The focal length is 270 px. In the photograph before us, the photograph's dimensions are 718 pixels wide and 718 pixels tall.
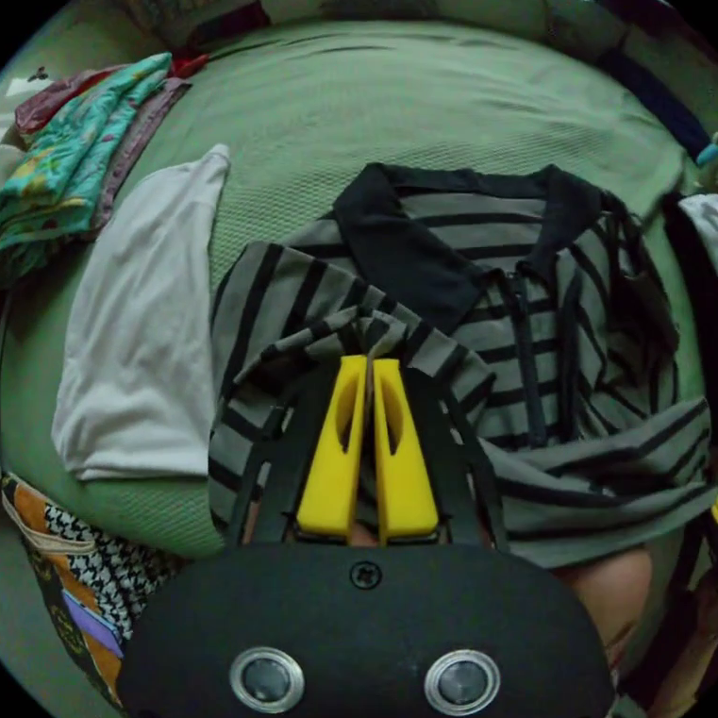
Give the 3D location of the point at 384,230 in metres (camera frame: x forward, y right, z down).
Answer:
(0.186, 0.018, -0.097)

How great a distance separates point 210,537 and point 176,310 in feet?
0.639

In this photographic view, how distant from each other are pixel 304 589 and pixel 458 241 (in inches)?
8.89

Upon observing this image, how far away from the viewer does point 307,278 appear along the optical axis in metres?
0.176

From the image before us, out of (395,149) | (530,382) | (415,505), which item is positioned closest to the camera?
(415,505)

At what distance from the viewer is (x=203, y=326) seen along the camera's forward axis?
183 mm

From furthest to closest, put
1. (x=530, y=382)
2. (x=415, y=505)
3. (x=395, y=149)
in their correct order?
(x=395, y=149) > (x=530, y=382) > (x=415, y=505)

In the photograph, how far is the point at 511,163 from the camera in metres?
0.207

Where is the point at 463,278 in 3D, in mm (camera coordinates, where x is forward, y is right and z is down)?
(186, 79, -62)

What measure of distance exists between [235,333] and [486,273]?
192mm

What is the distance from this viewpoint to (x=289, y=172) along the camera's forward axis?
0.699 ft

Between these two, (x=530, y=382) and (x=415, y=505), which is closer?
(x=415, y=505)

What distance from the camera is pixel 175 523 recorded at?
177 millimetres

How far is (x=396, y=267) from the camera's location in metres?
0.186

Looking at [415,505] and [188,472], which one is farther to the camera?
[188,472]

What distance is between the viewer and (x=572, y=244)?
0.170 metres

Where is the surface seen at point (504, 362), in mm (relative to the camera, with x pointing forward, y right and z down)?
(177, 107, 2)

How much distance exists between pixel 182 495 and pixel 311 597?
0.699ft

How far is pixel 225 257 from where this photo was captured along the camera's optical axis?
0.653 feet

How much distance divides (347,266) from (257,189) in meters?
0.131

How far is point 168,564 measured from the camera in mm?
281

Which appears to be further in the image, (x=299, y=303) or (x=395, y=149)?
(x=395, y=149)

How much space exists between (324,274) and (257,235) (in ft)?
0.260
